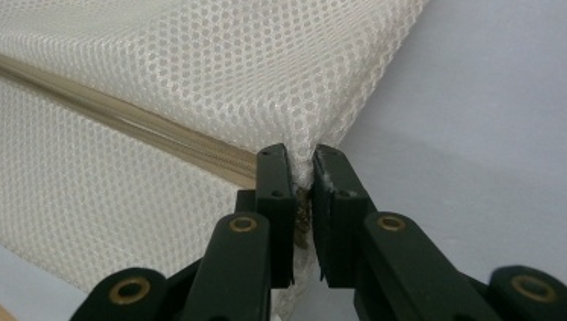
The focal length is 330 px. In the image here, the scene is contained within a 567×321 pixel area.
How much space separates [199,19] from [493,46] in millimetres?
130

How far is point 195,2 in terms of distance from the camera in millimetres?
144

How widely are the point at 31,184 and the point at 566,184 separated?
0.25 meters

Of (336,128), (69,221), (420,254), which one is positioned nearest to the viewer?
(420,254)

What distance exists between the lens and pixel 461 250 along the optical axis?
0.13 meters

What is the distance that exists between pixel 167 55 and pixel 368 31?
0.262 feet

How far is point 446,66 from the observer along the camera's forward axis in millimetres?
149

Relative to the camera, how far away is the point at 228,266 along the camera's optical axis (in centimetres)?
6.0

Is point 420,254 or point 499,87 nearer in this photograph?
point 420,254

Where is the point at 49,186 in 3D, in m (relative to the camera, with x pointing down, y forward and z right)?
(0.014, 0.172, -0.125)

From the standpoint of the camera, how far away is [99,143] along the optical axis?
0.17 metres

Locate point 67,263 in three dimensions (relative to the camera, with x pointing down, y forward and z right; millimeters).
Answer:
(52, 162, -108)

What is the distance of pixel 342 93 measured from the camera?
4.46 inches

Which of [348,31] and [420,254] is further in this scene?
[348,31]

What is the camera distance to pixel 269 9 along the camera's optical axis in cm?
14.8

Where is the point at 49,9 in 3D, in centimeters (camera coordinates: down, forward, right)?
(-9.1, 19.5, -14.1)

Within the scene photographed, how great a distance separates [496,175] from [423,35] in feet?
0.23

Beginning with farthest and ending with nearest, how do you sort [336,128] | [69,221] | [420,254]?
1. [69,221]
2. [336,128]
3. [420,254]

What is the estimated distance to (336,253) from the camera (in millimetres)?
80

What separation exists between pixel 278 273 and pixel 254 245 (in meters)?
0.02

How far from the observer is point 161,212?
14.9 centimetres

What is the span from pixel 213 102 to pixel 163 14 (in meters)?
0.05

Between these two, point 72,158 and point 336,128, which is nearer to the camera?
point 336,128
